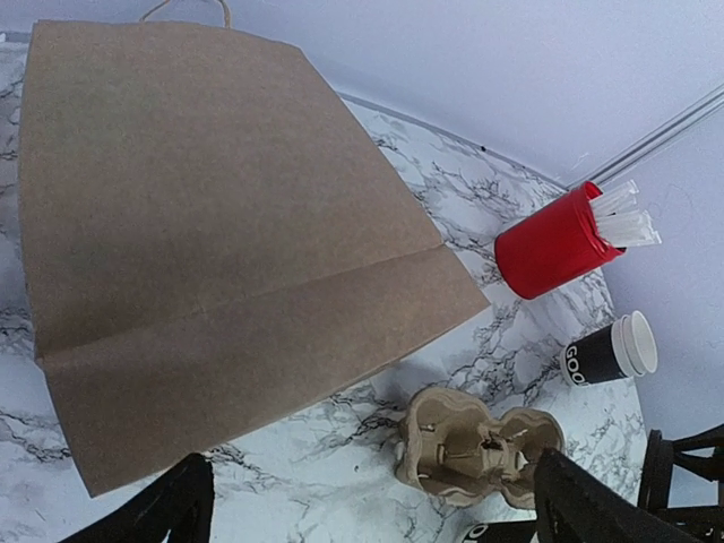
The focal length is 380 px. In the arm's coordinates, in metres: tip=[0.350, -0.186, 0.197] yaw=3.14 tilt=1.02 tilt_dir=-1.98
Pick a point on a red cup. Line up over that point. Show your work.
Red cup: at (551, 248)
Spot straight below the gripper: (228, 460)
Error right in the image ≈ 0.329 m
Error up in the image ≈ 0.234 m
Image right, in the arm's axes = (cos(yaw), sin(yaw)) = (cos(3.14), sin(3.14)) = (-1.000, 0.002)
Image up, in the arm's axes = (-sin(yaw), cos(yaw)) = (-0.002, -1.000)
Move = error right * image right + error up * image up = 0.329 * (-1.000, 0.002) + 0.234 * (-0.002, -1.000) = (-0.329, -0.233) m
Goal = tip + move = (0.350, -0.186) + (-0.329, -0.233) = (0.021, -0.419) m
Distance to move = sqrt((-0.329)^2 + (-0.233)^2) = 0.403 m
Lined up before moving (within 0.02 m)? 0.403 >= 0.02, so no
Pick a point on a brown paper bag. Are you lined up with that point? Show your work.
Brown paper bag: at (232, 259)
Spot straight below the gripper: (228, 460)
Error right in the image ≈ -0.032 m
Error up in the image ≈ 0.094 m
Image right, in the arm's axes = (cos(yaw), sin(yaw)) = (cos(3.14), sin(3.14)) = (-1.000, 0.002)
Image up, in the arm's axes = (-sin(yaw), cos(yaw)) = (-0.002, -1.000)
Move = error right * image right + error up * image up = -0.032 * (-1.000, 0.002) + 0.094 * (-0.002, -1.000) = (0.032, -0.094) m
Goal = tip + move = (0.350, -0.186) + (0.032, -0.094) = (0.382, -0.280) m
Distance to move = sqrt(0.032^2 + (-0.094)^2) = 0.099 m
Lined up (within 0.02 m)? 0.099 >= 0.02, so no
